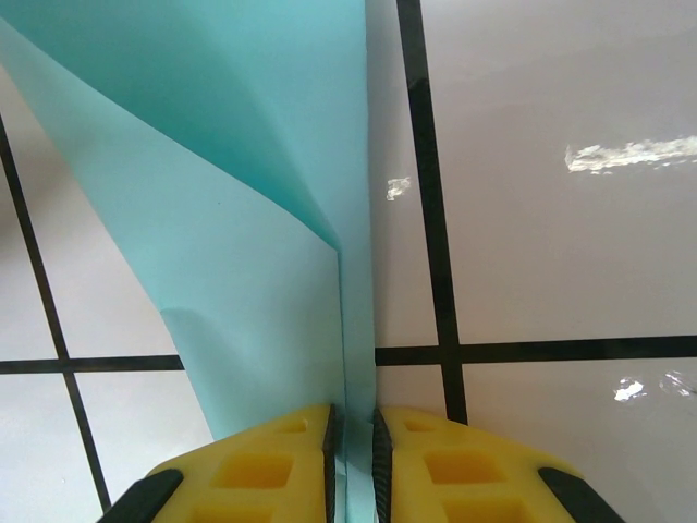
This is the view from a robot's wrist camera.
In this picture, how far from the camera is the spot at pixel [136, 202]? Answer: 9.3 centimetres
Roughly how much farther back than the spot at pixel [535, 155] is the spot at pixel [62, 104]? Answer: 2.1 centimetres
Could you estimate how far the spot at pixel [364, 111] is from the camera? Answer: 7.5 centimetres
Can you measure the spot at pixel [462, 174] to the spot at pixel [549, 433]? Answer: 5.2 centimetres
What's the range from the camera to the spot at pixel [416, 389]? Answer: 8.7 centimetres
